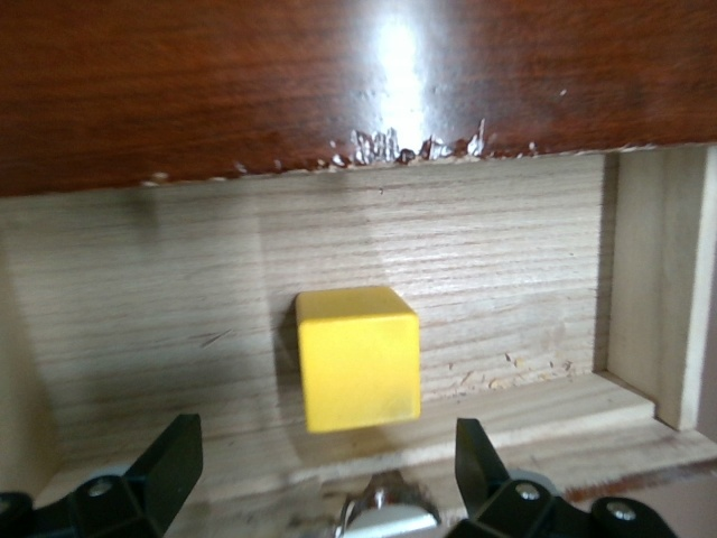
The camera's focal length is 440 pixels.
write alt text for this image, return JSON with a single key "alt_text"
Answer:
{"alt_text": "Yellow block inside an open wooden drawer, with black gripper fingers at the bottom of the frame"}
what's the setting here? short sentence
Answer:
It's the inside of an open drawer made of pale, unfinished-looking wood.
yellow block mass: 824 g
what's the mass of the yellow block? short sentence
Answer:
The yellow block's mass is 824 g.
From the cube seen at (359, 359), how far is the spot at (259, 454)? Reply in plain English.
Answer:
They're about 8.8 centimetres apart.
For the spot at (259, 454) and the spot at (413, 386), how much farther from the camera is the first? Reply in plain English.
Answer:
by 4.0 centimetres
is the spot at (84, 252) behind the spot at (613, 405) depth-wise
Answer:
No.
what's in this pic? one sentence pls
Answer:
A wrist or gripper camera looks down into an open, light wood drawer holding a yellow block, with a glossy reddish-brown wood surface above and two black gripper fingers at the bottom.
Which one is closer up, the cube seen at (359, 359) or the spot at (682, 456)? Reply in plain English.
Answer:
That would be the cube seen at (359, 359).
